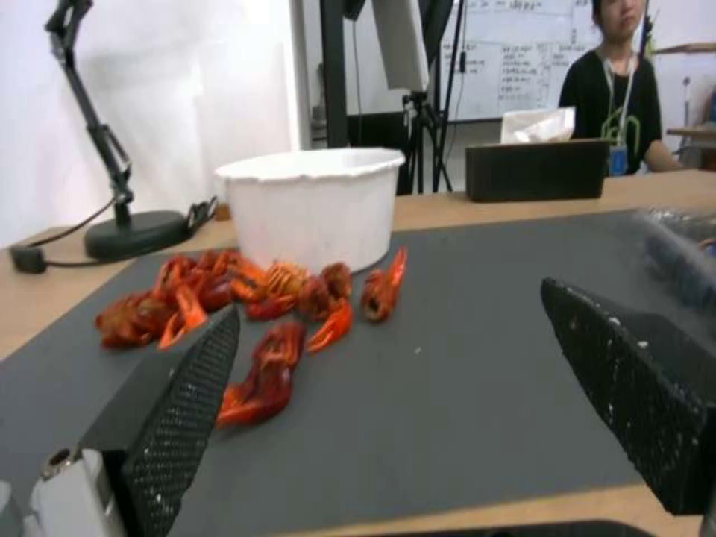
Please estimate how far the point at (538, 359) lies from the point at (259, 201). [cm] 27.0 centimetres
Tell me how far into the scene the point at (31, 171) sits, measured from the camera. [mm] 677 millimetres
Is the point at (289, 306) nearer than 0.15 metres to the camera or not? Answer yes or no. No
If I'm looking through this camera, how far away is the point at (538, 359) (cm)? 25.3 centimetres
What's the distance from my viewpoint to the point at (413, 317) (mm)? 317 millimetres
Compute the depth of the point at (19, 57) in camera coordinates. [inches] 24.8 inches
